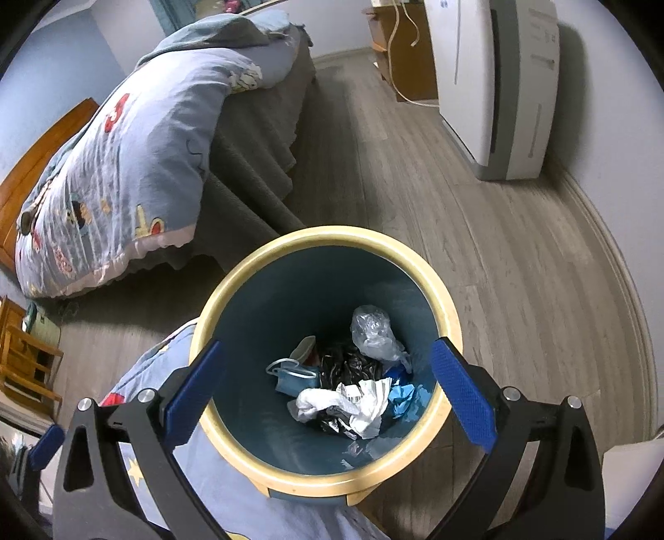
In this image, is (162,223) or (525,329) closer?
(162,223)

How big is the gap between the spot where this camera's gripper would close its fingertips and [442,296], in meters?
0.118

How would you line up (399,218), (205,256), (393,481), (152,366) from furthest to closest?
(205,256) > (399,218) > (393,481) > (152,366)

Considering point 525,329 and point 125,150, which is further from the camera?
point 525,329

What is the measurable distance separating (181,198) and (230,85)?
0.536ft

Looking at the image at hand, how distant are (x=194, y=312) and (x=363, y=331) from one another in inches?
19.43

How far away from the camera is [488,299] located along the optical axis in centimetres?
43.6

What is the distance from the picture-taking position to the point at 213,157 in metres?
0.323

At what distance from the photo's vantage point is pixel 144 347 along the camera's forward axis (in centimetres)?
60.8

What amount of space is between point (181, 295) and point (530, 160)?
42.72 inches

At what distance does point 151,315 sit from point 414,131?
111.2 centimetres

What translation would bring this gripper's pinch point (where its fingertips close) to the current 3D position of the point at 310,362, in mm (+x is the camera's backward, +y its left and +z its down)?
(-255, 30, 106)

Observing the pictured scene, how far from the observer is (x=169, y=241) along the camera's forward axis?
239 millimetres

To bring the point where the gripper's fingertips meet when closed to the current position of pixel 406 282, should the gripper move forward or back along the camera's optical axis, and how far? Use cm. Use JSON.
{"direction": "forward", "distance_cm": 11.3}

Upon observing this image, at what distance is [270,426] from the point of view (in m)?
0.271

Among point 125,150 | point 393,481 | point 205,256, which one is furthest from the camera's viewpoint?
point 205,256

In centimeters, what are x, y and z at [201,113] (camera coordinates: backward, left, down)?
(-21.9, 14.2, -17.7)

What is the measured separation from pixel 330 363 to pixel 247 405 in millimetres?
144

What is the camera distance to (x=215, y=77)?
0.711ft

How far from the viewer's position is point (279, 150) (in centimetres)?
53.7

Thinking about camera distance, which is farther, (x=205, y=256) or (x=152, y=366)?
(x=205, y=256)

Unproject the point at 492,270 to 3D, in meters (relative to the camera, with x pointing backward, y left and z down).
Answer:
(-0.463, -0.350, -0.005)

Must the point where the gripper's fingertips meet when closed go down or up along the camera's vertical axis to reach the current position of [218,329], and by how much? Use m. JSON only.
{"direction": "down", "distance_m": 0.028}

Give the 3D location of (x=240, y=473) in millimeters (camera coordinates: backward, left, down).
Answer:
(-181, 86, 196)

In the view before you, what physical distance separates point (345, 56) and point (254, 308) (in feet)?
9.232

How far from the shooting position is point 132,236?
0.883 ft

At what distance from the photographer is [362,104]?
1041 millimetres
